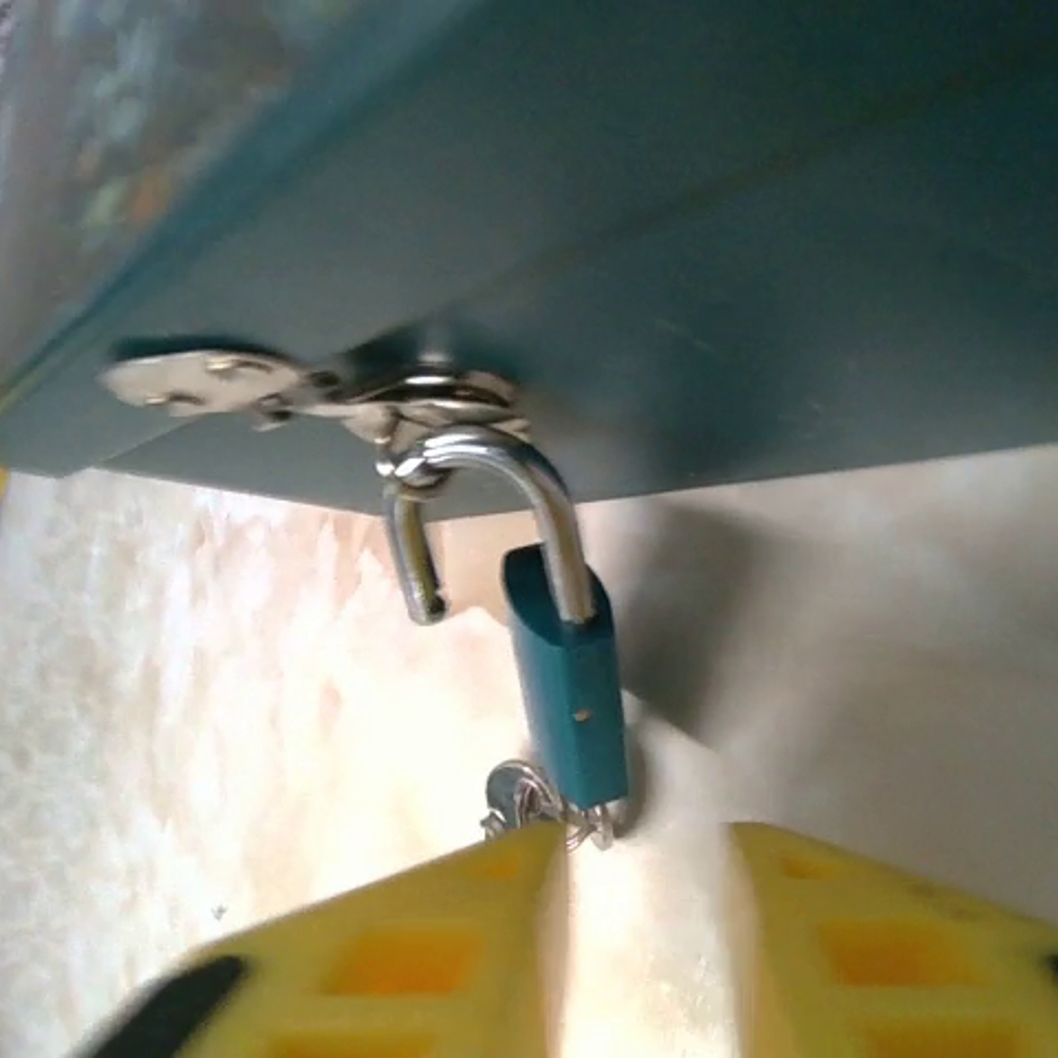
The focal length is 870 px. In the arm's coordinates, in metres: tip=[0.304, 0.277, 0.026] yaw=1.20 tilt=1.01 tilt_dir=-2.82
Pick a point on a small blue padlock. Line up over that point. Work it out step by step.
Small blue padlock: at (567, 702)
Going straight down, the gripper lands at: (746, 855)
Offset right in the picture ≈ -0.007 m
Offset up in the picture ≈ 0.017 m
Picture right, in the arm's axes = (cos(yaw), sin(yaw)) = (cos(1.20), sin(1.20)) = (0.362, 0.932)
Picture up, in the arm's axes = (-sin(yaw), cos(yaw)) = (-0.932, 0.362)
Move = offset right * picture right + offset up * picture up = -0.007 * (0.362, 0.932) + 0.017 * (-0.932, 0.362) = (-0.018, 0.000) m
New position = tip + move = (0.304, 0.277) + (-0.018, 0.000) = (0.286, 0.277) m
Distance to move = sqrt((-0.018)^2 + 0.000^2) = 0.018 m
Already lined up (within 0.02 m)? 0.018 < 0.02, so yes
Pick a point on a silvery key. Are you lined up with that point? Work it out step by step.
Silvery key: at (523, 796)
Going straight down, the gripper lands at: (746, 855)
Offset right in the picture ≈ -0.043 m
Offset up in the picture ≈ 0.006 m
Picture right, in the arm's axes = (cos(yaw), sin(yaw)) = (cos(1.20), sin(1.20)) = (0.362, 0.932)
Picture up, in the arm's axes = (-sin(yaw), cos(yaw)) = (-0.932, 0.362)
Move = offset right * picture right + offset up * picture up = -0.043 * (0.362, 0.932) + 0.006 * (-0.932, 0.362) = (-0.021, -0.038) m
New position = tip + move = (0.304, 0.277) + (-0.021, -0.038) = (0.283, 0.239) m
Distance to move = sqrt((-0.021)^2 + (-0.038)^2) = 0.043 m
Lined up (within 0.02 m)? 0.043 >= 0.02, so no
